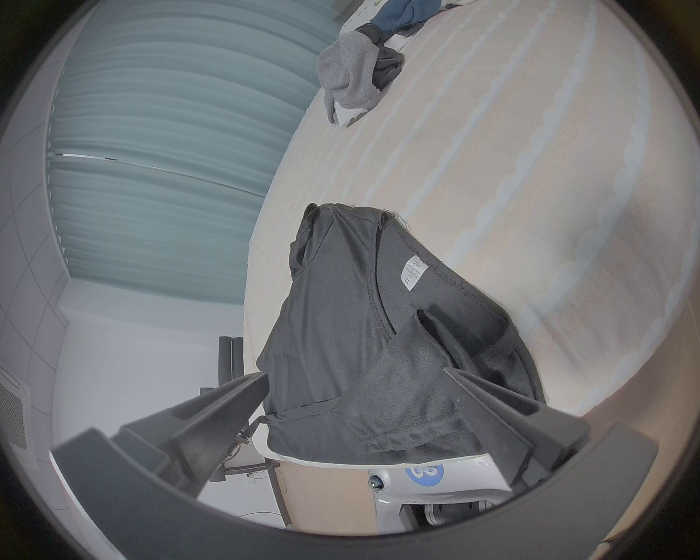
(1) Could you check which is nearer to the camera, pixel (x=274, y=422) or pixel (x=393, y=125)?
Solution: pixel (x=393, y=125)
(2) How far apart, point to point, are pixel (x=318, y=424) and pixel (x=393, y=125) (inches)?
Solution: 18.6 inches
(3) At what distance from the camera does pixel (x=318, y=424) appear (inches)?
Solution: 10.0 inches
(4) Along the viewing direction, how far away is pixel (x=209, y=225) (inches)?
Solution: 58.4 inches
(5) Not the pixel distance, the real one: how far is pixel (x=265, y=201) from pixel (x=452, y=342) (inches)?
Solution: 54.7 inches
